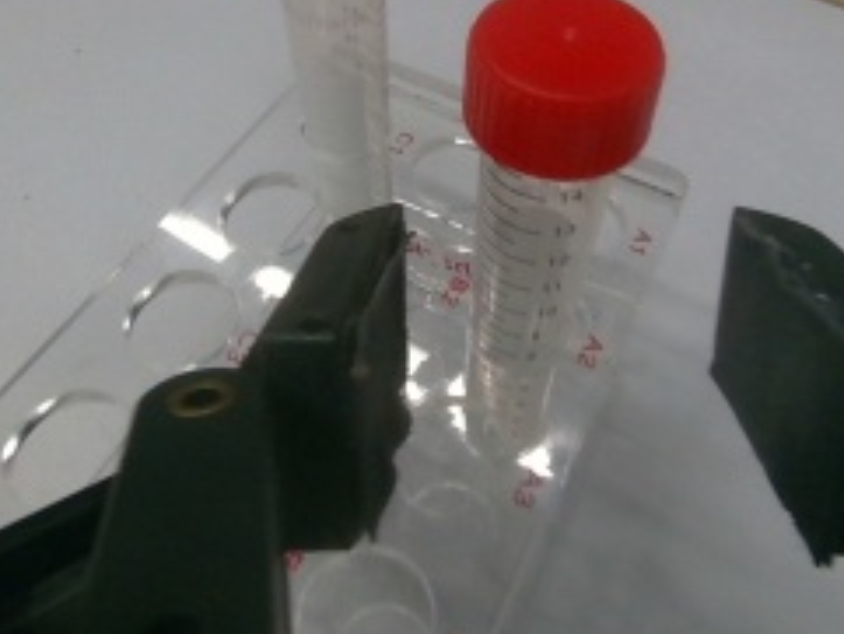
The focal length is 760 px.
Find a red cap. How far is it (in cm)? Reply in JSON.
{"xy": [565, 68], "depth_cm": 7.6}
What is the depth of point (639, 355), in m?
0.199
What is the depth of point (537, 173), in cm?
8.0
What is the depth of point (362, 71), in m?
0.127
